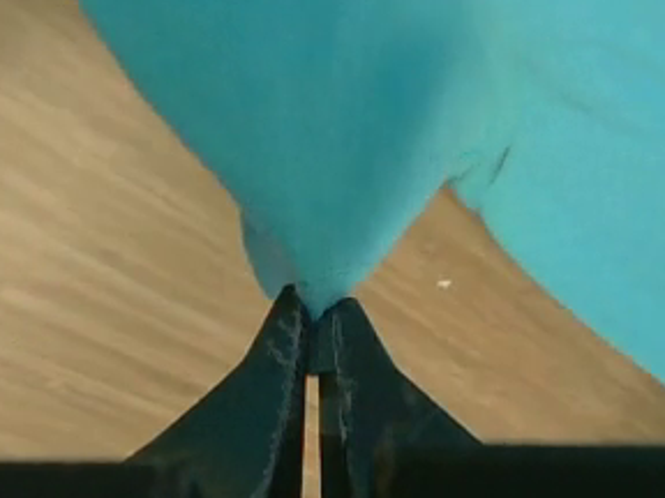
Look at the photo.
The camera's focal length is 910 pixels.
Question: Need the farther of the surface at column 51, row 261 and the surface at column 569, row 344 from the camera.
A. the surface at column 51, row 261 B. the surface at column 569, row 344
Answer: B

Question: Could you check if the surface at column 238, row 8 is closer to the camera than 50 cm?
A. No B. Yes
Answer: B

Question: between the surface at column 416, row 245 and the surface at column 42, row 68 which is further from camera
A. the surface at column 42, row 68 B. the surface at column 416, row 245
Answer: B

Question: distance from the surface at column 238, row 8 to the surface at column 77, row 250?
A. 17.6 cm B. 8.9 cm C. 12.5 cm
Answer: B

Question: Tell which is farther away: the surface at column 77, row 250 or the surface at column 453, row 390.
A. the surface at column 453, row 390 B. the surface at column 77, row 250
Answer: A

